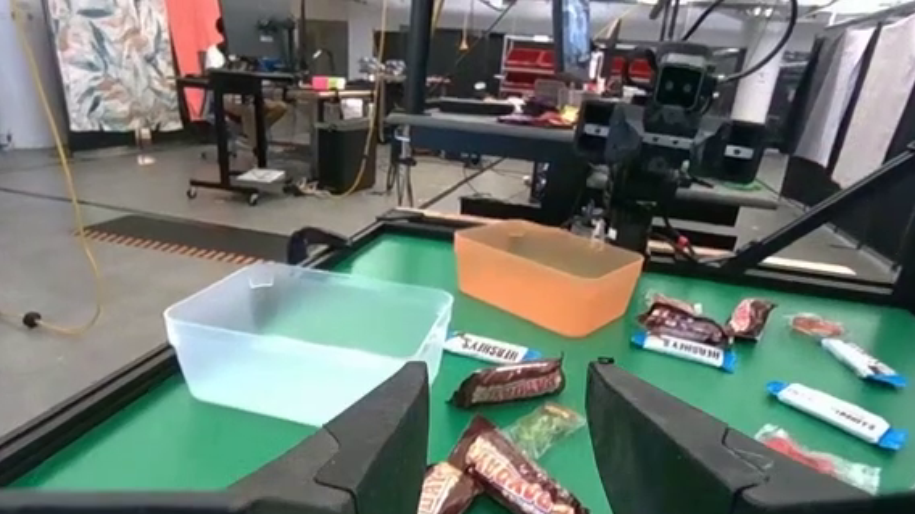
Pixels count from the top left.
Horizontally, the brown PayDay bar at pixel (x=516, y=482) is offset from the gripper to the right.
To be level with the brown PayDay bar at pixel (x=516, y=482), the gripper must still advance 143 millimeters.
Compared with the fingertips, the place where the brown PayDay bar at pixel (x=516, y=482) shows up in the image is lower.
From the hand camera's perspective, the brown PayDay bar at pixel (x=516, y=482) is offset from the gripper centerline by 146 millimeters down.
